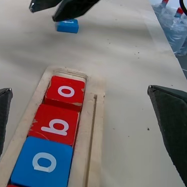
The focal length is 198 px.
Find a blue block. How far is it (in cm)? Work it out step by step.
Location: (67, 26)
Edge pixels: (55, 26), (78, 26)
Apparent size = 78 - 55 = 23 px
True size: about 3.2 cm
Distance = focal length * true size / apparent size = 198 * 3.2 / 23 = 27.5 cm
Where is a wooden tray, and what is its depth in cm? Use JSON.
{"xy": [90, 114], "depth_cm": 16.0}
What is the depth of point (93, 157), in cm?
13.0
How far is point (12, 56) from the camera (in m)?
0.214
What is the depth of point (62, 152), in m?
0.121
